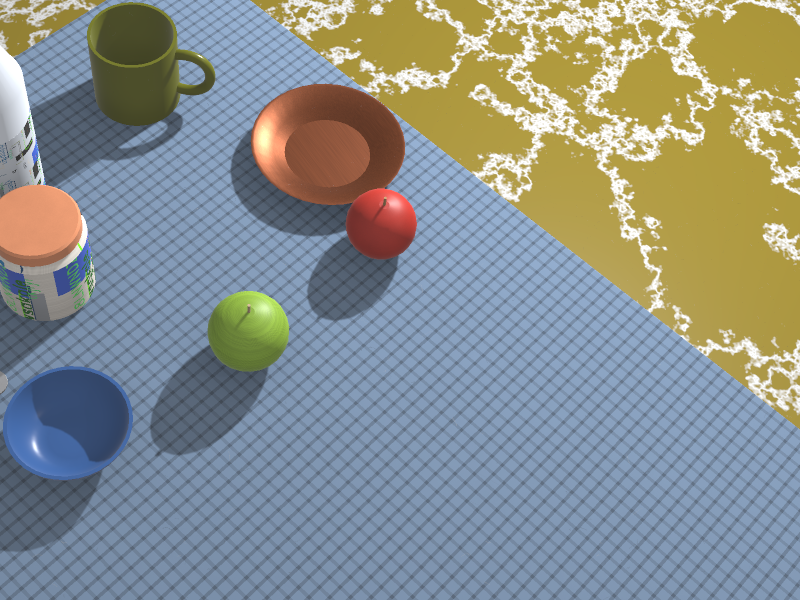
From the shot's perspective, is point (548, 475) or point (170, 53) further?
point (170, 53)

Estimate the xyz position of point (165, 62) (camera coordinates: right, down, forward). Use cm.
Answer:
(-21.4, -21.7, 118.9)

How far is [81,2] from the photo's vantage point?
2295 mm

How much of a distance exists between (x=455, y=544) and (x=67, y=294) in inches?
15.08

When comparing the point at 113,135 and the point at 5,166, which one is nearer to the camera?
the point at 5,166

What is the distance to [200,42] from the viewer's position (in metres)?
1.305

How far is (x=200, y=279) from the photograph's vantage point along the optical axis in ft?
3.793

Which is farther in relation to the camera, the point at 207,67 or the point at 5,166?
the point at 207,67

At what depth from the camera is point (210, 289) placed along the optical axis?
115.2cm

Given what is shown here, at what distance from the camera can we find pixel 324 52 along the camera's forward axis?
7.519 ft

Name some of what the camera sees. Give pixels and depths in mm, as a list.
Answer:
- jar [44, 253]: 1039 mm
- mug [137, 45]: 1259 mm

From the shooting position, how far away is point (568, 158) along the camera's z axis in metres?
2.221

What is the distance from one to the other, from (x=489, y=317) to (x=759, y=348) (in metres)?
1.015

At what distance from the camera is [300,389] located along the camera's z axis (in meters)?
1.108

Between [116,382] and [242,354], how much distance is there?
10.4cm

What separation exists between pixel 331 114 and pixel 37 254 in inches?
13.71

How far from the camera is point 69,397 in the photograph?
1072 mm

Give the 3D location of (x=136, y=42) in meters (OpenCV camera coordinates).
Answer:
(-0.254, -0.248, 1.255)
